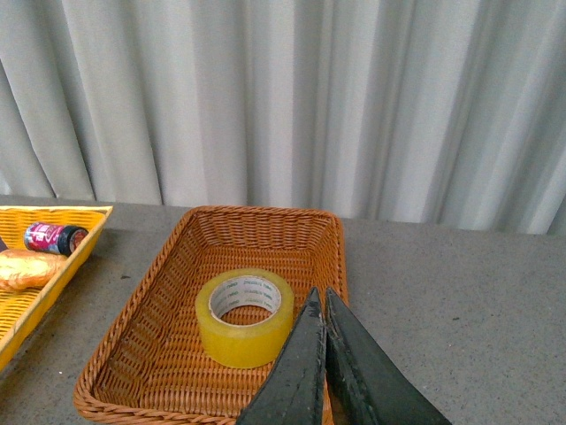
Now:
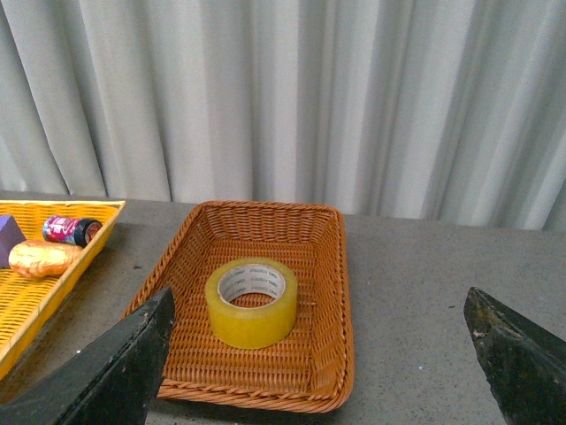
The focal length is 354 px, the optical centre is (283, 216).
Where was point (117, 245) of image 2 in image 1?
[104, 253]
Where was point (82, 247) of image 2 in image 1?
[66, 256]
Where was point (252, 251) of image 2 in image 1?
[246, 260]
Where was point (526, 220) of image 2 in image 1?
[531, 223]
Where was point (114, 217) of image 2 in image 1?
[100, 224]
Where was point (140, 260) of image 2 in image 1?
[128, 269]
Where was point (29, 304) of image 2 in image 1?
[8, 319]
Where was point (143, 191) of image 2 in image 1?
[133, 195]
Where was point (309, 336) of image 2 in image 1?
hidden
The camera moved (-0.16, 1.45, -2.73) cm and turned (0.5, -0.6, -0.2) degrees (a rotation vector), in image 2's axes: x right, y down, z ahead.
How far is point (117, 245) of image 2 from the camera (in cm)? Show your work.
Match in image 1: (104, 253)
Lens distortion: small
Corrected for the turn = (104, 253) rotated by (-0.5, 0.6, 0.2) degrees = (108, 255)
Disparity in y = 255 - 245 = 10 px
Pixels from centre = 255 - 216 = 39 px
Depth = (focal length * move down - pixels from centre * move ahead) / disparity = (354 * 1.45 - 39 * (-2.73)) / 10 = (513.3 - (-106.47)) / 10 = 619.77 / 10 = 62.0 cm
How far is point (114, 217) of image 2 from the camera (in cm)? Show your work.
Match in image 1: (100, 224)
Lens distortion: small
Corrected for the turn = (100, 224) rotated by (-0.5, 0.6, 0.2) degrees = (105, 226)
Disparity in x = 105 - 114 = -9 px, too small to triangulate
Estimated depth ≈ 57.5 cm
